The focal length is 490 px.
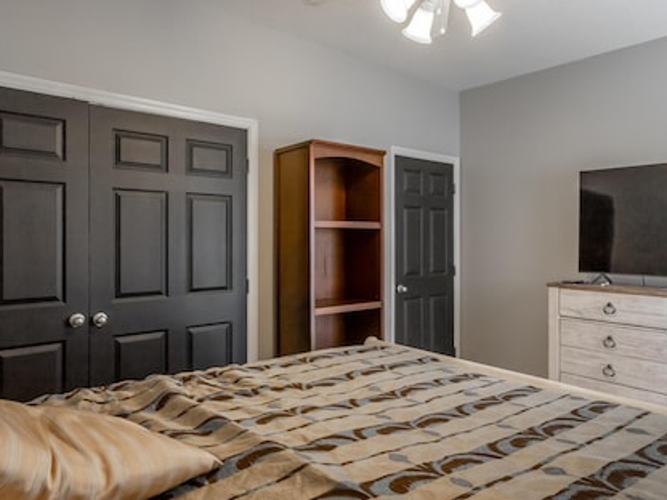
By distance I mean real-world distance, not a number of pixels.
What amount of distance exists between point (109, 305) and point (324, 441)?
1715mm

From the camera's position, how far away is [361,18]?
115 inches

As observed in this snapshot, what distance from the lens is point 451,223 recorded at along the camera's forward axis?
167 inches

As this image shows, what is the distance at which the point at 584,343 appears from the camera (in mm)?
3139

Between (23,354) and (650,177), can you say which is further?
(650,177)

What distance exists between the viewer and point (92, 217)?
97.4 inches

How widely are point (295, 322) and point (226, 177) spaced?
39.1 inches

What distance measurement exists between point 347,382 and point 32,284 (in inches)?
61.2

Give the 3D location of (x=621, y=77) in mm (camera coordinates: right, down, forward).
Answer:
(2057, -1232, 3364)

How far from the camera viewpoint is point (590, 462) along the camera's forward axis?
1.13 meters

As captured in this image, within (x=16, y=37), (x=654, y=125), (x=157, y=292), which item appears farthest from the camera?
(x=654, y=125)

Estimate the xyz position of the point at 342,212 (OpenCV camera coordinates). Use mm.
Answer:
(69, -278, 3546)

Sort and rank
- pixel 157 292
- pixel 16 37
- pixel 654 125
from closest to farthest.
pixel 16 37 → pixel 157 292 → pixel 654 125

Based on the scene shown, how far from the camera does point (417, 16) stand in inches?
82.7

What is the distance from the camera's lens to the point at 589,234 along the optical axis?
335 centimetres

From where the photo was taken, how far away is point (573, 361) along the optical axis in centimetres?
320

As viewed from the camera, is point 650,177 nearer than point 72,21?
No

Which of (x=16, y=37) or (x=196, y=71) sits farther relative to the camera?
(x=196, y=71)

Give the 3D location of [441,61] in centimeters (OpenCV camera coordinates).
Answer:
(82, -143, 363)

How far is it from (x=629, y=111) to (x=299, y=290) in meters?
2.63

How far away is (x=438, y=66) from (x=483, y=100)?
2.27ft

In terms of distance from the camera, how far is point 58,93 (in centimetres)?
236

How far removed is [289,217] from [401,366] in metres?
1.41
